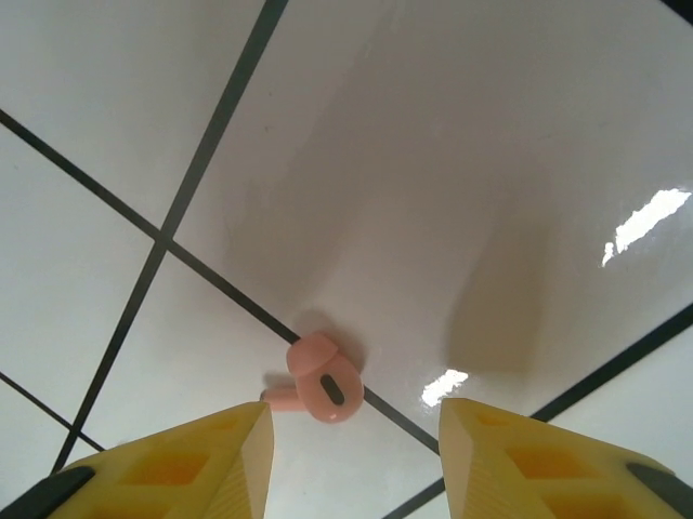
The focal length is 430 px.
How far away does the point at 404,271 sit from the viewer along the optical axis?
9.5 cm

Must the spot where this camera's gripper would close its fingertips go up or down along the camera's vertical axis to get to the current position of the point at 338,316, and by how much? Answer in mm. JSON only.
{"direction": "up", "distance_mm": 22}

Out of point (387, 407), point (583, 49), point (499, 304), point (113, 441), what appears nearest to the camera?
point (583, 49)

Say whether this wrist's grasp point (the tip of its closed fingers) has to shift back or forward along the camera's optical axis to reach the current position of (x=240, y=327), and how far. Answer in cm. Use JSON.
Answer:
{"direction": "forward", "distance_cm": 2.2}

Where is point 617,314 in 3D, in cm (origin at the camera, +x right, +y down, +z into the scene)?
(5.5, 1.0, 8.5)

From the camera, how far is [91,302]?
0.129 metres

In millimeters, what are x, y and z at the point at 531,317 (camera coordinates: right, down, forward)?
(39, 11, 91)

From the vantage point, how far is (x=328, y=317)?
0.347ft

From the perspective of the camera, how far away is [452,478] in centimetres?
8.3

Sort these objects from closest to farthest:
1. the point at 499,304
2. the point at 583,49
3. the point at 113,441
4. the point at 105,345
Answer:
the point at 583,49 → the point at 499,304 → the point at 105,345 → the point at 113,441

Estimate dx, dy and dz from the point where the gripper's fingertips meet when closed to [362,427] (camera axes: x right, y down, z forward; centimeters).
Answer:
(0.2, 1.1, 2.4)

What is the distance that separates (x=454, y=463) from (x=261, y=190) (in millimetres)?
70

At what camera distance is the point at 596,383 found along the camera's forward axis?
9.3cm

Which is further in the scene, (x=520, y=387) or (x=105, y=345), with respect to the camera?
(x=105, y=345)

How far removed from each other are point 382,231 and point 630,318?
0.053m

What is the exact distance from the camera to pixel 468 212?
8.6cm

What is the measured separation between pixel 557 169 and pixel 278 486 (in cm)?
12.3

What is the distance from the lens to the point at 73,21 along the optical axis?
0.094 metres

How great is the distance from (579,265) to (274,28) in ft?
0.249

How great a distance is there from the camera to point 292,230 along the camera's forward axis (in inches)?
3.90

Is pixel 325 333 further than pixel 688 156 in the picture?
Yes

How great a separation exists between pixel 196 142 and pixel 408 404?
0.082 meters

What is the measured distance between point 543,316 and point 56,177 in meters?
0.126

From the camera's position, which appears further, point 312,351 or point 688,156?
point 312,351

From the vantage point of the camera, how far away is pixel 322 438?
0.123 m

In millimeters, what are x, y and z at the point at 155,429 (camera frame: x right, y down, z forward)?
(-65, 57, 145)

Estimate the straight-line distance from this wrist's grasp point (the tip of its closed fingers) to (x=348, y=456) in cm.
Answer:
3.7
